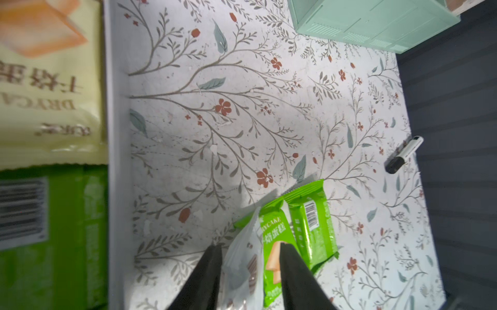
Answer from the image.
To point the jaws dead-on at the pale yellow packet, how much should they move horizontally and vertically in the gripper's frame (cm)? No need to be exact. Answer in JSON. Use signs: + is left and down.

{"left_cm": 8, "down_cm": -7}

Would a 30 centimeters advance of the TCP along its approach vector fall short of the black marker? Answer in JSON.

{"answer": false}

In which direction and by how much should the end effector translate sideways to align with the black marker (cm)? No need to be exact. Answer in JSON. Count left as positive.

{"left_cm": -25}

